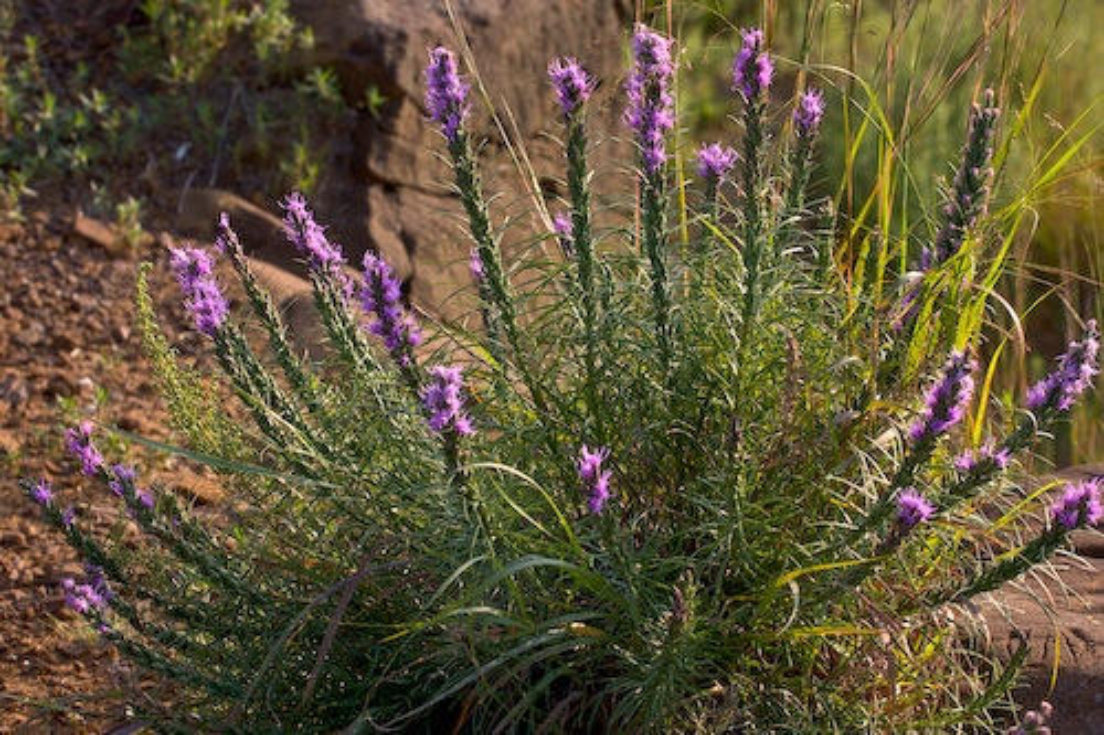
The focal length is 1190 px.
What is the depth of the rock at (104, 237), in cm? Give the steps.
Edge pixels: (72, 217), (135, 253)
True span ≈ 27.5 cm
Span in pixels = √((135 − 72)² + (253 − 217)²) = 73 px
Depth = focal length × true span / span in pixels = 1190 × 27.5 / 73 = 448.3 cm
